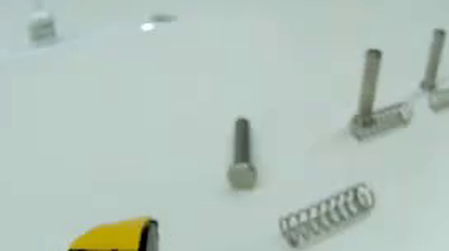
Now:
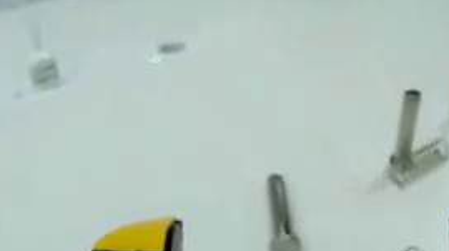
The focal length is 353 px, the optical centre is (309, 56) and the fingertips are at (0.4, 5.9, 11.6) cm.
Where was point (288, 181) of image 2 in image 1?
[253, 125]
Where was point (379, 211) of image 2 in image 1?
[336, 156]
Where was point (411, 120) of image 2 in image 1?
[373, 79]
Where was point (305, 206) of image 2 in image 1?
[266, 147]
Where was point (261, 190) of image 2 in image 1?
[228, 132]
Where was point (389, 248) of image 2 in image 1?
[339, 182]
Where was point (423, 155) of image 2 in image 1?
[384, 115]
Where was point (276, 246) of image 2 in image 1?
[234, 175]
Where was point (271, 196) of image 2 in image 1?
[236, 136]
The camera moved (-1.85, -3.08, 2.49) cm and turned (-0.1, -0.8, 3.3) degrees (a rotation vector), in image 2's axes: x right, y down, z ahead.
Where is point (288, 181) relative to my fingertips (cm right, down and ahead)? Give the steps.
Match in image 1: (253, 125)
Lens distortion: too large to triangulate
Depth: about 22.2 cm
Right of the camera: about -1.4 cm
Down from the camera: about 8.2 cm
From the fingertips = (right, down, depth) - fingertips = (-1.4, 8.2, 22.2) - (0.4, 5.9, 11.6) = (-1.8, 2.3, 10.6) cm
Between the fingers? no
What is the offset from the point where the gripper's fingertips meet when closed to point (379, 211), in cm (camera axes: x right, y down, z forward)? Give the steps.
Match in image 1: (336, 156)
Lens distortion: too large to triangulate
Depth: about 19.7 cm
Right of the camera: about 4.3 cm
Down from the camera: about 9.5 cm
From the fingertips = (right, down, depth) - fingertips = (4.3, 9.5, 19.7) - (0.4, 5.9, 11.6) = (3.9, 3.6, 8.1) cm
Between the fingers? no
